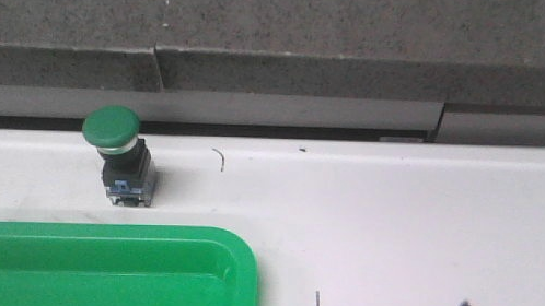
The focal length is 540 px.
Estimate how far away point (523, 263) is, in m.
0.404
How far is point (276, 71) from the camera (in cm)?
40.1
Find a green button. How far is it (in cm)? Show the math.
Pixel: (112, 126)
Edges: (82, 127), (138, 127)
Apparent size = 138 - 82 = 56 px
Actual size ~ 3.6 cm
Distance = focal length * actual size / apparent size = 540 * 3.6 / 56 = 34.7 cm
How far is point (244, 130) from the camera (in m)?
0.477
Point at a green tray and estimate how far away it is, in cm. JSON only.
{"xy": [54, 297], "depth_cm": 37.0}
